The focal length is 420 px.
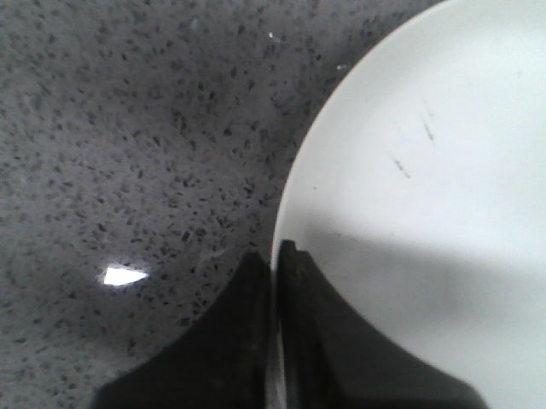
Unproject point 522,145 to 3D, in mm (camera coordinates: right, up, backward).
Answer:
(87, 14, -148)

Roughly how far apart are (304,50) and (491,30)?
2.53 inches

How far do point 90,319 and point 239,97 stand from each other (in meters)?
0.09

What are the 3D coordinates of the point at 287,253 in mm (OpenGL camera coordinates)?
(4, -20, -122)

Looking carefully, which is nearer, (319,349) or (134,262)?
(319,349)

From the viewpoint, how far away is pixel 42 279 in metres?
0.14

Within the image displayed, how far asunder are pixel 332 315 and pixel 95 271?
0.09 metres

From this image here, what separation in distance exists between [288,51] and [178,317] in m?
0.10

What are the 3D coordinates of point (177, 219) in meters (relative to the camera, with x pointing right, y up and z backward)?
(-0.032, -0.011, -0.138)

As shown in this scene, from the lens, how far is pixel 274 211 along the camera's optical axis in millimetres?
141

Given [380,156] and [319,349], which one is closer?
[319,349]

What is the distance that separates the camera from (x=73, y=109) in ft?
0.45

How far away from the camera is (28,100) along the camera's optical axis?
0.14 meters

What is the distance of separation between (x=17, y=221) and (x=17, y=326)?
0.110 feet

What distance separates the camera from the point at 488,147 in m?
0.15

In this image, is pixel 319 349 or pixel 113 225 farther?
pixel 113 225

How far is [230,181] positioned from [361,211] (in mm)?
46

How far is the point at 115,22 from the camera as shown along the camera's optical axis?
137mm

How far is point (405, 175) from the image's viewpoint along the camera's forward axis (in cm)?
14.5

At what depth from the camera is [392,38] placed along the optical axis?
0.14 metres

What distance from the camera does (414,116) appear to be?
5.67 inches
